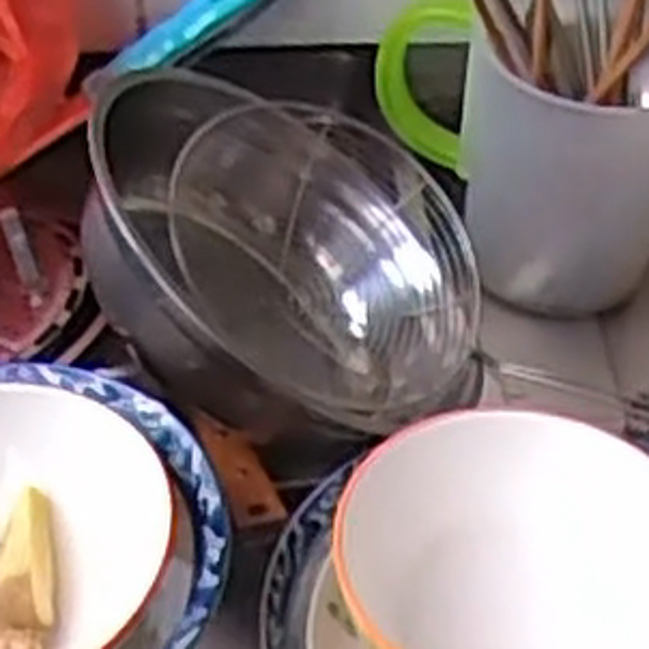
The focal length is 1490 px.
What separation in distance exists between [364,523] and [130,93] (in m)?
0.251

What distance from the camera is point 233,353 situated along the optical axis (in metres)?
0.624

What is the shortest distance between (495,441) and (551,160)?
0.641 feet

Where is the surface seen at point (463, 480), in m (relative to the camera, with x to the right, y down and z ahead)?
(0.058, 0.065, 0.628)

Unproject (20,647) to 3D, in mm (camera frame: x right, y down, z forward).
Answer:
(-117, 124, 571)

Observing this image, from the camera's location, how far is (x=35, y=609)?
1.909 feet

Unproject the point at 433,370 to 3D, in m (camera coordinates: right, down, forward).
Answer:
(0.052, 0.022, 0.717)

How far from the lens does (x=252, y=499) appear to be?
0.661 m

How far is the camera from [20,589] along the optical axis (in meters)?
0.584

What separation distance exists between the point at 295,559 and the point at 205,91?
25.8cm

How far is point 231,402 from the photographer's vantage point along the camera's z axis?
0.651 meters

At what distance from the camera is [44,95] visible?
0.783 metres

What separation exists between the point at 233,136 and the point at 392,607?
275 mm

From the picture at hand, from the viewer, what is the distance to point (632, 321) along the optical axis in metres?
0.870

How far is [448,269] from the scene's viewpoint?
29.99 inches

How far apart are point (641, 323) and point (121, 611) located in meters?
0.409

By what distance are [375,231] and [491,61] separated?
0.369ft

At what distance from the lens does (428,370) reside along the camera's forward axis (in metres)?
0.718
